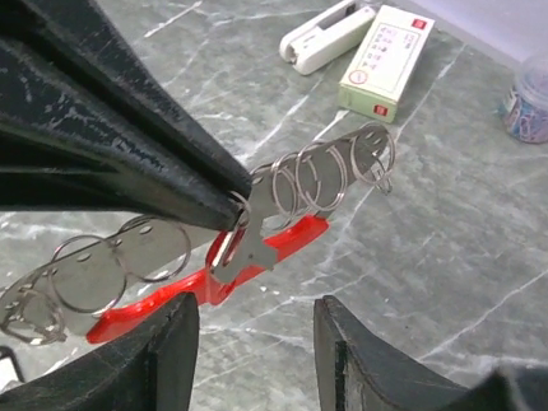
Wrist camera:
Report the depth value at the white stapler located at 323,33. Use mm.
491 mm or so.
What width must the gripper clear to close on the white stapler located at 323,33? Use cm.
About 4 cm across.
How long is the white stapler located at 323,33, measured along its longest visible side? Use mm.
close to 104 mm
